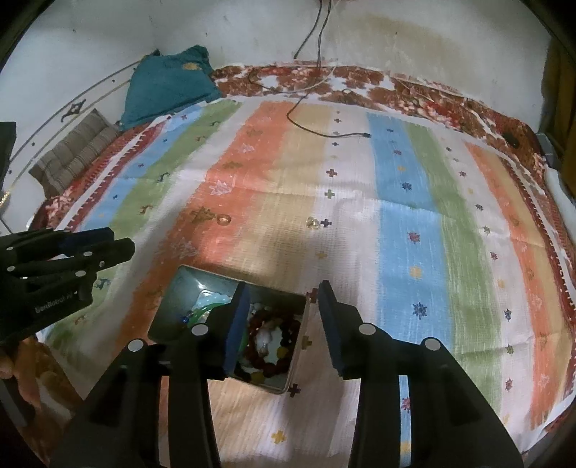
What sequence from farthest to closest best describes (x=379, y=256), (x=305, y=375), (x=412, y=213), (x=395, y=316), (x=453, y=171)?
(x=453, y=171) → (x=412, y=213) → (x=379, y=256) → (x=395, y=316) → (x=305, y=375)

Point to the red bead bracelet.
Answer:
[274, 346]

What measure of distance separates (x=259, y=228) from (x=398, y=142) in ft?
1.313

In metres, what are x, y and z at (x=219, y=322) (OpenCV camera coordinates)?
(-0.028, 0.036, 0.084)

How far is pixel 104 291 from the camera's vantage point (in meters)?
0.249

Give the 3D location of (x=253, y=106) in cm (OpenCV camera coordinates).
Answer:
(-10.1, -38.3, 57.4)

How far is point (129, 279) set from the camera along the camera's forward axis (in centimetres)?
26.1

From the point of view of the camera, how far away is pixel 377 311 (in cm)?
23.5

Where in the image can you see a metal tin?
(230, 288)

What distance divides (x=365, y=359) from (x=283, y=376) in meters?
0.172

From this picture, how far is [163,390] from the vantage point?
0.176 metres

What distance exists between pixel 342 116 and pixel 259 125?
8.92 inches

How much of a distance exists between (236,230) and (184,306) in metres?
0.135

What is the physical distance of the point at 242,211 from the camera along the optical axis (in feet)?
1.107

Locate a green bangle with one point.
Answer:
(202,311)

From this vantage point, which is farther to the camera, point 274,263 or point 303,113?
point 303,113

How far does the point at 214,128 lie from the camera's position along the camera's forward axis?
0.509 metres

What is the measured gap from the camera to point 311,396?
0.182m

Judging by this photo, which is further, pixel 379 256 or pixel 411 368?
pixel 379 256

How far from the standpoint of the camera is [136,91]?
61.8cm

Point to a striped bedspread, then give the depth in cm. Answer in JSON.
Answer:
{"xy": [396, 252], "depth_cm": 28.2}
